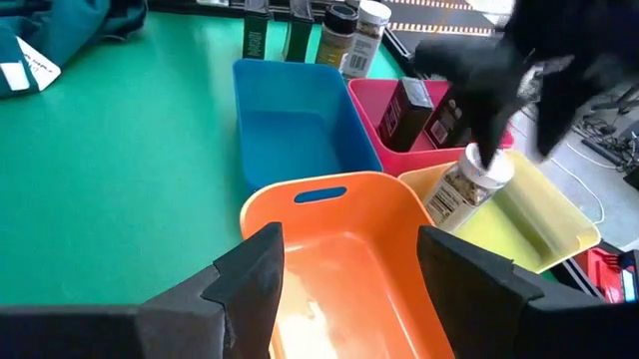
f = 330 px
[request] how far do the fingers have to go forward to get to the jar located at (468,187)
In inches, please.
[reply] 6.3 in along the approach axis.
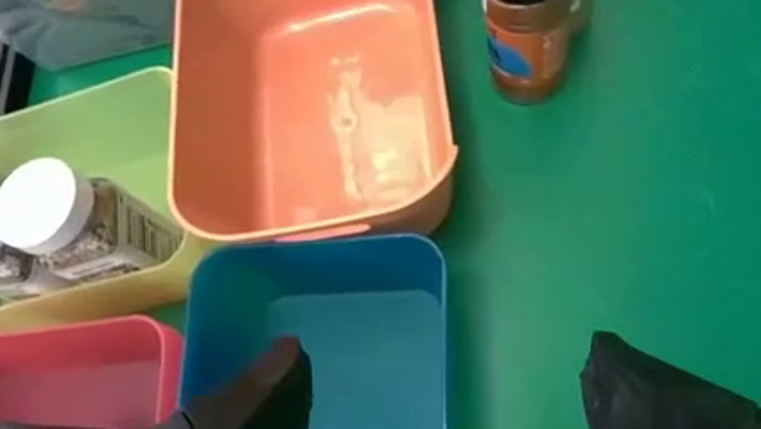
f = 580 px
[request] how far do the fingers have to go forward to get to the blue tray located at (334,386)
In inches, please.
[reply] 7.4 in along the approach axis.
